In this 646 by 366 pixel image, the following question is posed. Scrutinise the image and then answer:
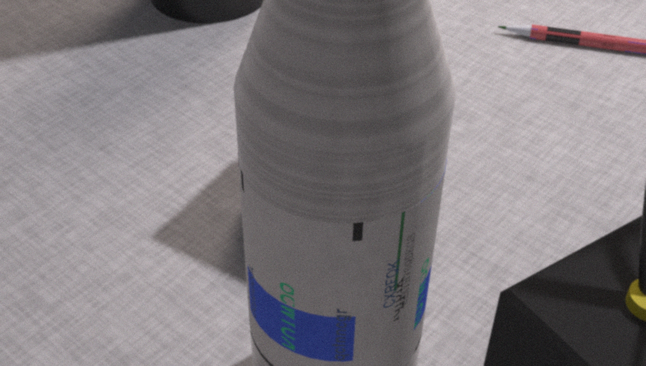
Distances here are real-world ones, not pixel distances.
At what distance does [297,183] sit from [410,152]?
30 mm

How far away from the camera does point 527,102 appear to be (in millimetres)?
458

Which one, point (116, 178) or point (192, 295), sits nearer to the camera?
point (192, 295)

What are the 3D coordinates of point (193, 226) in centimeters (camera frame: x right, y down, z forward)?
(-5.9, 2.0, 38.4)

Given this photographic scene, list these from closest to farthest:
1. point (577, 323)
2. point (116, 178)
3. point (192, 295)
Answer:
point (577, 323), point (192, 295), point (116, 178)

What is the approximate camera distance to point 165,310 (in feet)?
1.14

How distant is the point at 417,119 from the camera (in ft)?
0.69

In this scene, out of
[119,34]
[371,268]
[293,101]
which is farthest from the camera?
[119,34]

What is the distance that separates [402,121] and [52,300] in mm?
204

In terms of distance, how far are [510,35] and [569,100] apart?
0.226 ft

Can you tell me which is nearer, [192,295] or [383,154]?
[383,154]

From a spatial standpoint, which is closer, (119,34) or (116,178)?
(116,178)

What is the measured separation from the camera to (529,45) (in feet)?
1.65

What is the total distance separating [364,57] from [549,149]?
25.3cm

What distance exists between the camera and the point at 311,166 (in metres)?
0.21

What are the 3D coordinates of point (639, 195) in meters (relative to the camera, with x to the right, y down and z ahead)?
(0.151, 0.006, 0.403)

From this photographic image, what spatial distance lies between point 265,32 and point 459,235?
0.653 feet

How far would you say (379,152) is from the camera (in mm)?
208

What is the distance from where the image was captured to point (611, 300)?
280mm

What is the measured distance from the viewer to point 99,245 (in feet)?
1.23

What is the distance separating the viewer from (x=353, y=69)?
19.9 centimetres

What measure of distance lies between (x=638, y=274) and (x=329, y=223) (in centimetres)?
12.7

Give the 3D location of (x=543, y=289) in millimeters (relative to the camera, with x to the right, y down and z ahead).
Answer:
(74, 36, 283)
